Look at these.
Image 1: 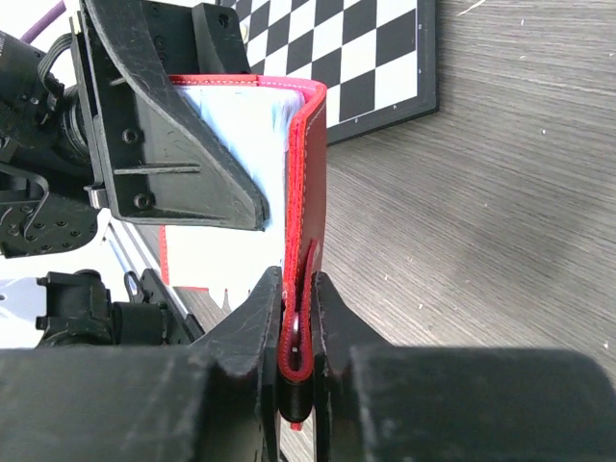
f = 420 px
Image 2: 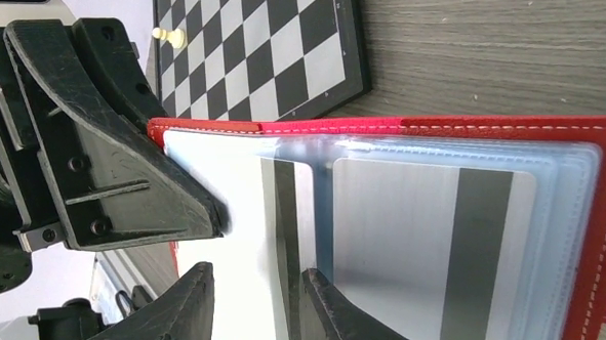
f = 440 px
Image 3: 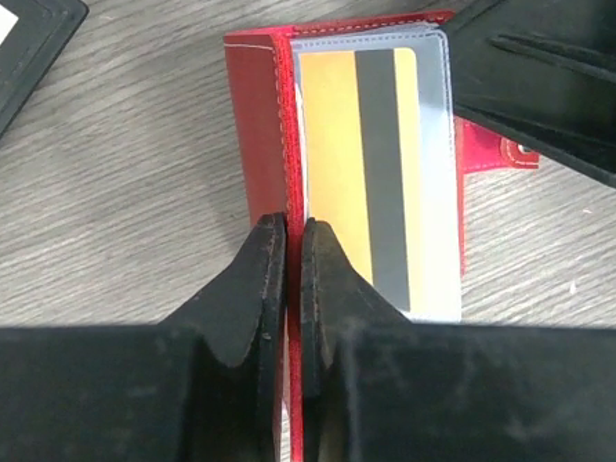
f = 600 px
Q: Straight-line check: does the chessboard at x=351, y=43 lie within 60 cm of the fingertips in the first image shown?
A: Yes
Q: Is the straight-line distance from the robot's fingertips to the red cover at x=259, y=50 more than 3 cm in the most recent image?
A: Yes
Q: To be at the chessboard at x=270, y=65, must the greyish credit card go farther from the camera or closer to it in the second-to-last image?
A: Farther
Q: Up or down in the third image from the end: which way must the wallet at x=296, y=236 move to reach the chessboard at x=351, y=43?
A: Up
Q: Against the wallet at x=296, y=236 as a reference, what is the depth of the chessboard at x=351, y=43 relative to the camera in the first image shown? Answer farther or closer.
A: Farther
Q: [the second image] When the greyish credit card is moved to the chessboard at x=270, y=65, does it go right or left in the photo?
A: Left
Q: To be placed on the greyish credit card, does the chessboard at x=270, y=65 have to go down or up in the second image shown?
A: Down
